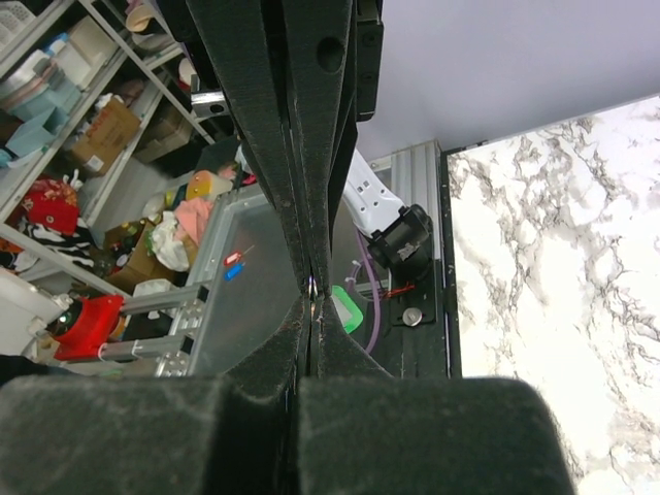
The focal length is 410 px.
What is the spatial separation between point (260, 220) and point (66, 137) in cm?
155.3

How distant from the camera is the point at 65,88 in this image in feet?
6.41

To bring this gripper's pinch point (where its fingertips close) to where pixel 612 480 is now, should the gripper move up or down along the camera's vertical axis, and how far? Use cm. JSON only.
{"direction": "down", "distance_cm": 21.5}

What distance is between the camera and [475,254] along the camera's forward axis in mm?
626

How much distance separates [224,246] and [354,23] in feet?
2.85

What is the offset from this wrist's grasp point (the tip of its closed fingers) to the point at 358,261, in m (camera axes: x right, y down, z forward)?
(0.052, 0.001, 0.576)

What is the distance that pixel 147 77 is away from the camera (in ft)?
8.21

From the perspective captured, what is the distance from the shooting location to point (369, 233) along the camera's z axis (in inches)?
21.22

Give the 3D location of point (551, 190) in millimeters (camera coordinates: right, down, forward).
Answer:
(338, -92, 622)

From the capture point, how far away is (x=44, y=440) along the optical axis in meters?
0.03

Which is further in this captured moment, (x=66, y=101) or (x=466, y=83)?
(x=66, y=101)

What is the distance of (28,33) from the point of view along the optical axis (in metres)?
1.94

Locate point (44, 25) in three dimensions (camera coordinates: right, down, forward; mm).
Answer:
(-1432, -1117, 1992)

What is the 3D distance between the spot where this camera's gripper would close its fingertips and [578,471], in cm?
44.0

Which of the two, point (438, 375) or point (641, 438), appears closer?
point (641, 438)

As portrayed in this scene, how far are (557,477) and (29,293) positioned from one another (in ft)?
3.57

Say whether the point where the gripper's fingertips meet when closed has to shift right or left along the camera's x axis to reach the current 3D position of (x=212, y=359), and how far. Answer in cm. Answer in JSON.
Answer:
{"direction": "left", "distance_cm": 22.4}

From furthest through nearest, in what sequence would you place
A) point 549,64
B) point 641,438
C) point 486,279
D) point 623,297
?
1. point 549,64
2. point 486,279
3. point 623,297
4. point 641,438

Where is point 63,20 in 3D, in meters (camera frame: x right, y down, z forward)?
(-1.450, -1.236, 2.154)

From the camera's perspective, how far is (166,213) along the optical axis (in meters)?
2.19

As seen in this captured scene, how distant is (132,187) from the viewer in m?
2.67

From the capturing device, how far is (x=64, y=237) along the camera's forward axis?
180.7 cm

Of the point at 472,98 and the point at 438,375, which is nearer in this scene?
the point at 438,375

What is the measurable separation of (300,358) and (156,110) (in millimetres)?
2850

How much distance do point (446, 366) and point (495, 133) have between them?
464 millimetres

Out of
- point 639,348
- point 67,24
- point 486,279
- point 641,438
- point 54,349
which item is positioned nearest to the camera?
point 641,438

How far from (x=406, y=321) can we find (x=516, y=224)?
0.23 metres
